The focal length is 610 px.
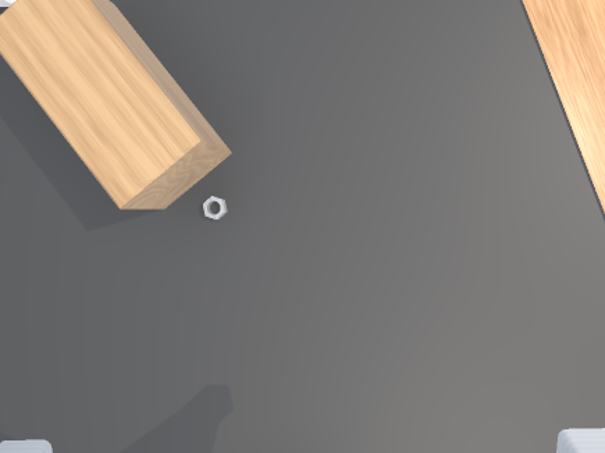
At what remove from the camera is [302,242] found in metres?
0.280

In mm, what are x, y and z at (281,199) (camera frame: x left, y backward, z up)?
(10, -281, 13)

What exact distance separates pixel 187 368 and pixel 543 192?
0.182m

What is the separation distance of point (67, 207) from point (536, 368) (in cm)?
23.0

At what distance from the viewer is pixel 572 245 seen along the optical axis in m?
0.266

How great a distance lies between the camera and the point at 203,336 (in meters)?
0.287

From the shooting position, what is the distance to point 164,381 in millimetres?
290

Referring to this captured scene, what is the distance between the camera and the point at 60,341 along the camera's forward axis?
11.64 inches

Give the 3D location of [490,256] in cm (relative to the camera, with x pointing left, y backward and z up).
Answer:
(-8.4, -27.1, -1.3)

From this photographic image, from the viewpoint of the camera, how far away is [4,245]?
298mm

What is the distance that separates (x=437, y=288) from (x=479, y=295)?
0.018 metres

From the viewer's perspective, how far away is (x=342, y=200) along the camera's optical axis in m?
0.278

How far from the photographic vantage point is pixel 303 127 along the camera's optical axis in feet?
0.914
